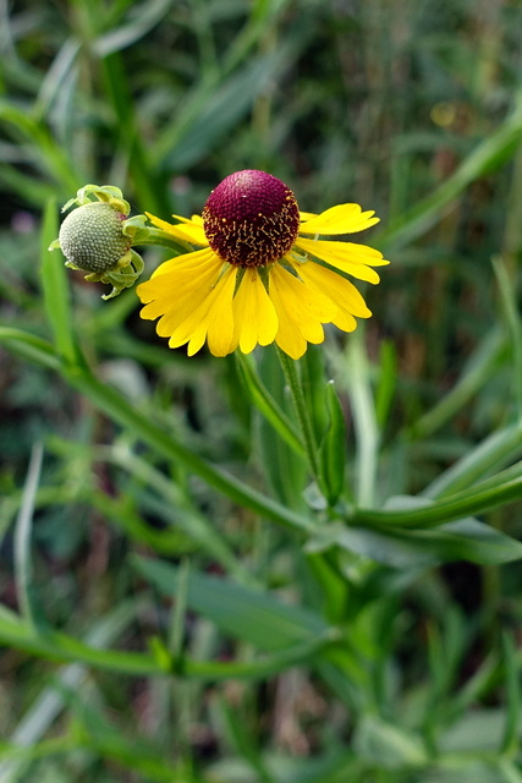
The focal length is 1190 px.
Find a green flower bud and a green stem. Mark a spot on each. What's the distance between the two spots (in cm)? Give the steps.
Green flower bud: at (102, 237), depth ~ 15.2 cm
Green stem: at (180, 449), depth ~ 20.3 cm
Offset in the image plane ~ 3.0 cm
Depth offset = 20.3 - 15.2 = 5.1 cm
Total distance = sqrt(offset in the image plane**2 + depth offset**2) = sqrt(3.0**2 + 5.1**2) = 5.9 cm
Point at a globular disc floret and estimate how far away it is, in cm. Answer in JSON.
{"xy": [251, 219], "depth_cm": 15.9}
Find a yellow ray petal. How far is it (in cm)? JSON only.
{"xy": [294, 312], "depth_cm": 15.4}
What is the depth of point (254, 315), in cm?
15.5
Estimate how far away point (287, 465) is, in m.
0.208
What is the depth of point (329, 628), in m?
0.244
